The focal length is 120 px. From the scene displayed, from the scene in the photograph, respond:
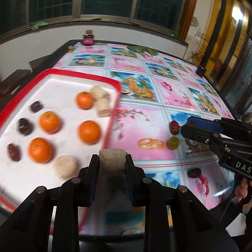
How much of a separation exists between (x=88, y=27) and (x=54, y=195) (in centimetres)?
144.9

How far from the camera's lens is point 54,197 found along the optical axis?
0.06m

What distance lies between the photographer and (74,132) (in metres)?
0.18

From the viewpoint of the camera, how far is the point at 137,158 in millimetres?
189

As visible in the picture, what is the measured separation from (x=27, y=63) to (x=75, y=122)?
1.63m

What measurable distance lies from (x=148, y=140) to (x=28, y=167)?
0.21 metres

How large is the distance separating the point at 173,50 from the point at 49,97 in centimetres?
158.7

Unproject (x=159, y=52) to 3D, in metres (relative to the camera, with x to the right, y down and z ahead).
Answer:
(0.227, -0.464, 0.636)

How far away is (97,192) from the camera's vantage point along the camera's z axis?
14.1cm

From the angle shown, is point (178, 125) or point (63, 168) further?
point (178, 125)

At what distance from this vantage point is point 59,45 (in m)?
0.99

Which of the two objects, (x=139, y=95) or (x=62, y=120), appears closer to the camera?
(x=62, y=120)

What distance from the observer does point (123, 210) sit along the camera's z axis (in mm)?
132

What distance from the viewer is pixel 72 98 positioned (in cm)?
23.0

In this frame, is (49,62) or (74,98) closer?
(74,98)

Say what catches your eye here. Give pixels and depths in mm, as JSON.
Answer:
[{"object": "red-rimmed white tray", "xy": [82, 74], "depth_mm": 253}, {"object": "green fruit", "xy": [172, 142], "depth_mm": 202}, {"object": "small pink jar", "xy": [88, 38], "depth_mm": 466}, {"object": "little yellow-green fruit", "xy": [71, 47], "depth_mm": 422}, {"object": "red date", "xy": [174, 126], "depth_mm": 232}, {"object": "pale beige fruit chunk", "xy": [112, 160], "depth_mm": 108}]

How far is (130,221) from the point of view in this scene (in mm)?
124

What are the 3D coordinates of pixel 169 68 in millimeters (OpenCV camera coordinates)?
(210, -267, 489)
